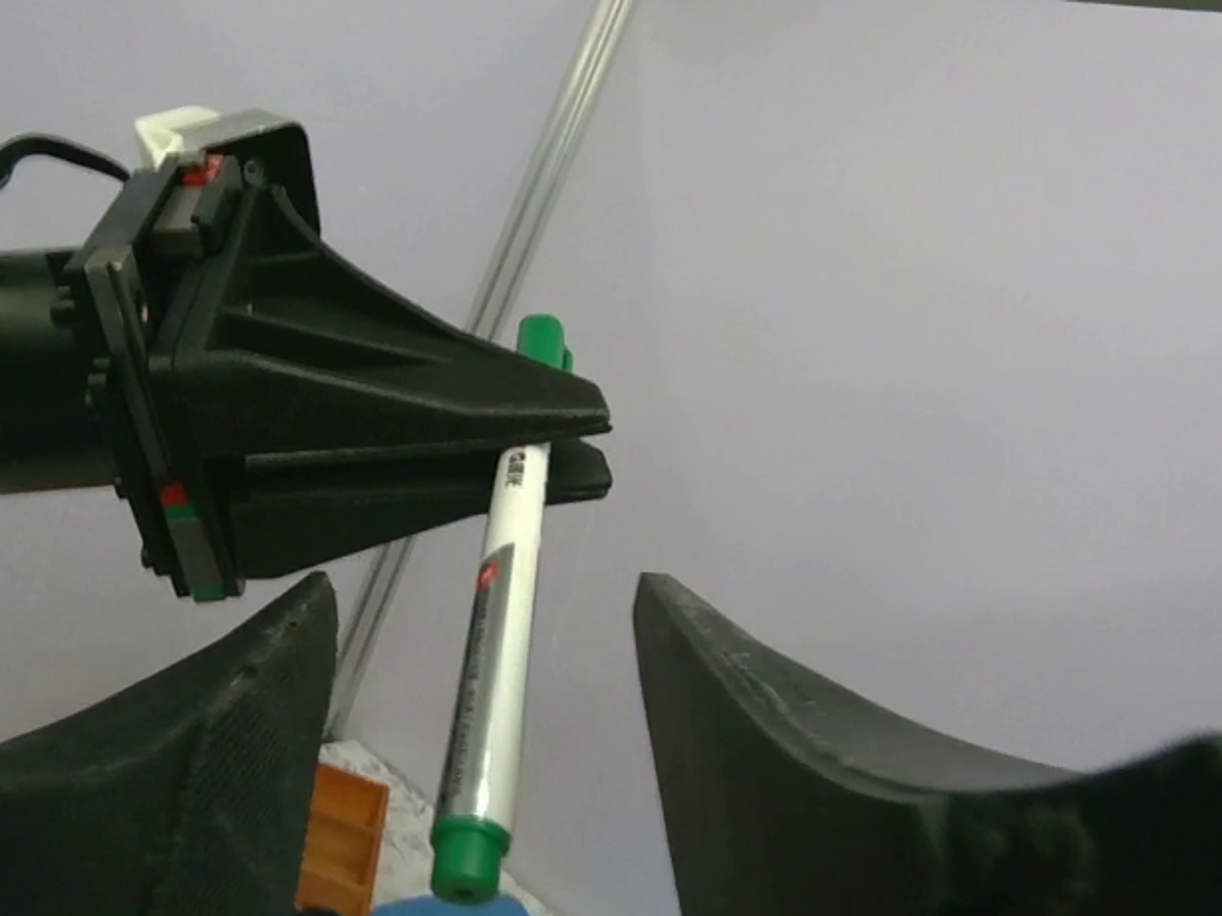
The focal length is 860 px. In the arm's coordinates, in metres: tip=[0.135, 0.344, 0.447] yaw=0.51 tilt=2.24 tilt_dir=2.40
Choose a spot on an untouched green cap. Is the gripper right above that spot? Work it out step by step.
Untouched green cap: at (469, 839)
Going straight down, the gripper lands at: (488, 592)
Gap right in the image ≈ 0.004 m
Gap up in the image ≈ -0.053 m
Image right, in the arm's axes = (cos(yaw), sin(yaw)) = (cos(0.51), sin(0.51)) = (0.873, 0.488)
Image up, in the arm's axes = (-sin(yaw), cos(yaw)) = (-0.488, 0.873)
Move = gap right × image right + gap up × image up = 0.004 × (0.873, 0.488) + (-0.053) × (-0.488, 0.873) = (0.029, -0.044) m
Goal = tip + move = (0.135, 0.344) + (0.029, -0.044) = (0.164, 0.300) m
Length of the move = √(0.029² + (-0.044)²) = 0.053 m
Lined up (within 0.02 m)? 0.053 ≥ 0.02, so no
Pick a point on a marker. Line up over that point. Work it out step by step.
Marker: at (481, 763)
Going straight down, the gripper lands at: (488, 592)
Gap right in the image ≈ 0.003 m
Gap up in the image ≈ -0.046 m
Image right, in the arm's axes = (cos(yaw), sin(yaw)) = (cos(0.51), sin(0.51)) = (0.873, 0.488)
Image up, in the arm's axes = (-sin(yaw), cos(yaw)) = (-0.488, 0.873)
Move = gap right × image right + gap up × image up = 0.003 × (0.873, 0.488) + (-0.046) × (-0.488, 0.873) = (0.025, -0.039) m
Goal = tip + move = (0.135, 0.344) + (0.025, -0.039) = (0.160, 0.305) m
Length of the move = √(0.025² + (-0.039)²) = 0.046 m
Lined up before moving (within 0.02 m)? 0.046 ≥ 0.02, so no
